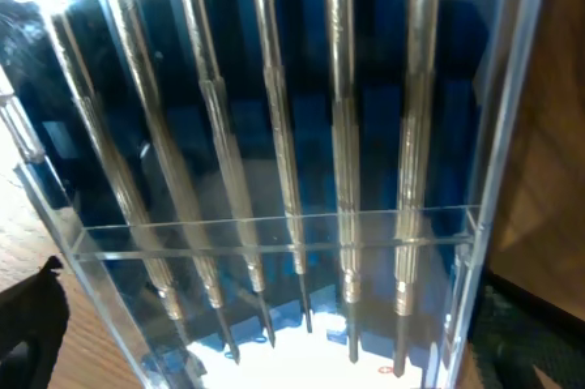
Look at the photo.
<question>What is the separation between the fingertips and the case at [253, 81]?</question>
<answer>5.4 cm.</answer>
